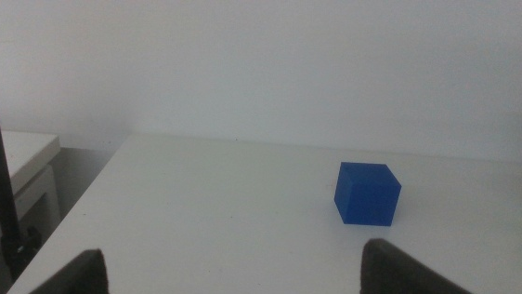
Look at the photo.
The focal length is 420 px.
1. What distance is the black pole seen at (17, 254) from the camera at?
About 48.5 centimeters.
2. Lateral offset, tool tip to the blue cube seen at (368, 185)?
Right by 14.6 centimeters.
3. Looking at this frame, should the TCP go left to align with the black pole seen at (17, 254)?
Yes.
